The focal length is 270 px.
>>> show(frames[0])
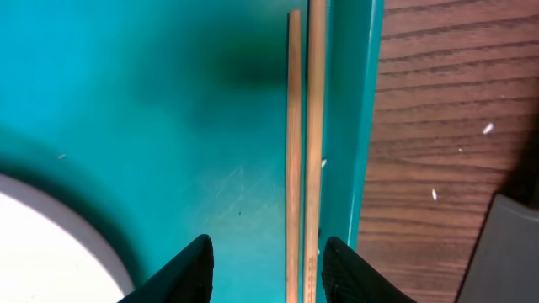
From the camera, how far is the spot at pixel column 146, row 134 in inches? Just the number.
5.1
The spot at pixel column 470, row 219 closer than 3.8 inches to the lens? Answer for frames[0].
nope
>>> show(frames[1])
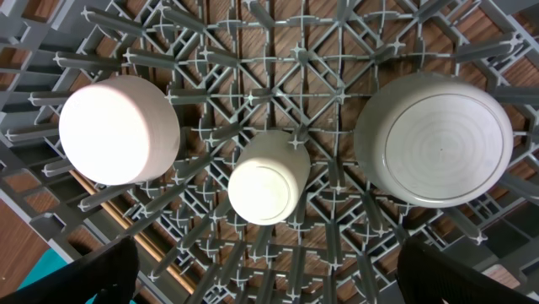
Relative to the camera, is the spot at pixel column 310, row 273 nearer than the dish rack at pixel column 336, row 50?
nope
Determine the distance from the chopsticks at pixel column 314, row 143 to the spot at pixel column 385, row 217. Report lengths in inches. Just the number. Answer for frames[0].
2.4
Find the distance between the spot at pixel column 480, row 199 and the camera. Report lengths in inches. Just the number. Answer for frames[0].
5.7
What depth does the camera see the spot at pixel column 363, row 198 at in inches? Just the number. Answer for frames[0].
5.7
